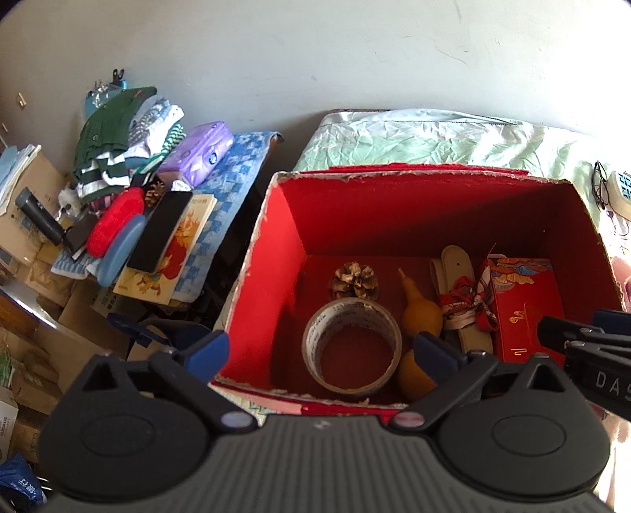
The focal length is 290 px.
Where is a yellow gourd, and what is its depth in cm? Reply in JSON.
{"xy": [420, 312], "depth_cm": 26.3}
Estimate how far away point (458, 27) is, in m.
0.36
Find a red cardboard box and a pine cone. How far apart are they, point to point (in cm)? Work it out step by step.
Red cardboard box: at (433, 174), depth ≈ 23.5 cm
Pine cone: at (355, 279), depth ≈ 28.8 cm
Gap across the image ≈ 11.4 cm
Depth gap = 28.8 − 23.5 = 5.3 cm
Straight-line distance = √(gap across the image² + depth gap²) = √(11.4² + 5.3²) = 12.6 cm
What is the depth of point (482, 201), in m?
0.25
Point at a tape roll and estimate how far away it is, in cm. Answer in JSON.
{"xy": [351, 306], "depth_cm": 26.2}
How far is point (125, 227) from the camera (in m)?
0.45
